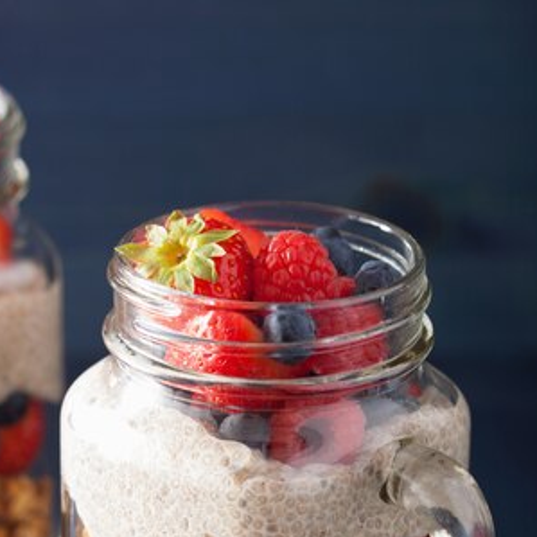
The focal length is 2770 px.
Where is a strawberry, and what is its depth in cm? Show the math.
Location: (194, 257)
Opposite edges: (117, 246), (252, 270)
Span in pixels = sqrt((252 - 117)^2 + (270 - 246)^2) = 137 px
Physical span ≈ 2.7 cm
Distance from the camera = focal length * physical span / span in pixels = 2770 * 2.7 / 137 = 54.6 cm
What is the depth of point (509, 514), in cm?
73.4
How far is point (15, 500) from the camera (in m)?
0.672
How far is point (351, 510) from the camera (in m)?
0.552
